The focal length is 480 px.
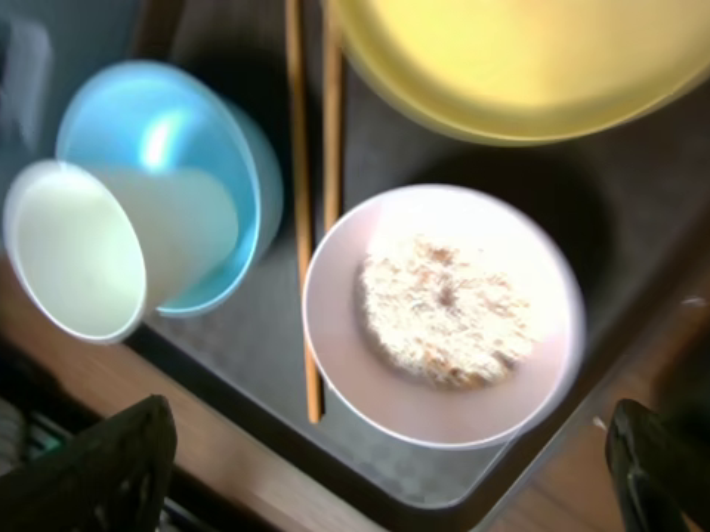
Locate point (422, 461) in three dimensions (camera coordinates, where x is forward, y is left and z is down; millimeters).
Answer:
(280, -40, 115)

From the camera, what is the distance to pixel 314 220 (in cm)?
26.4

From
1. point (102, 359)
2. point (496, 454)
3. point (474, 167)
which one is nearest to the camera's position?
point (474, 167)

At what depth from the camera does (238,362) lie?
0.307 m

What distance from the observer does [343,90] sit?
9.42 inches

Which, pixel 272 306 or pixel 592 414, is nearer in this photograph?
pixel 592 414

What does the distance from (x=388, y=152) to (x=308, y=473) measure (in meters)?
0.203

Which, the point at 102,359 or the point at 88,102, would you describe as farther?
the point at 102,359

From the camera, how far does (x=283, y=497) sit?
328mm

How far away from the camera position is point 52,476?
6.8cm

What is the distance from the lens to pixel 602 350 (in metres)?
0.227

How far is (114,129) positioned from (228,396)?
6.80 inches

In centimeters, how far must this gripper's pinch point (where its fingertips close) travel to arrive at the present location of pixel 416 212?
14.9

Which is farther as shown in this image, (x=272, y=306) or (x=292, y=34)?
(x=272, y=306)

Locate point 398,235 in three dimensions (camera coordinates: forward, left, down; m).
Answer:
(0.238, -0.022, -0.015)

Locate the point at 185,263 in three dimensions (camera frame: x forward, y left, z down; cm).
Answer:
(22.7, 7.8, -0.1)

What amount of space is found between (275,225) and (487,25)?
0.459 feet

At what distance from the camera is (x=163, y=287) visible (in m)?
0.214

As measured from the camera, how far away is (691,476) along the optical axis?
0.209 ft

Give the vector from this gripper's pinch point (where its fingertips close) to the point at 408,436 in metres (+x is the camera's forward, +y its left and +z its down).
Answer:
(0.135, -0.021, 0.048)

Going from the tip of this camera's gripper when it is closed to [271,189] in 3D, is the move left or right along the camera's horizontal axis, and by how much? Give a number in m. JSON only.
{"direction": "left", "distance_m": 0.047}

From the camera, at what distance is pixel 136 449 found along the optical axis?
8.6cm

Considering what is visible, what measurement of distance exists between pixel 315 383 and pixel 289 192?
11.2 centimetres

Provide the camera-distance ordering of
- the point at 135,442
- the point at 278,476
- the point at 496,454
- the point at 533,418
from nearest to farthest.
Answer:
the point at 135,442 → the point at 533,418 → the point at 496,454 → the point at 278,476

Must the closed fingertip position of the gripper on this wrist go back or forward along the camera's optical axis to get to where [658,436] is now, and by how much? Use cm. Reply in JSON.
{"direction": "back", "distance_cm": 2.3}

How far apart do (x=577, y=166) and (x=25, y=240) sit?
0.248 meters

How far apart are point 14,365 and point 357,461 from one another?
28.6cm
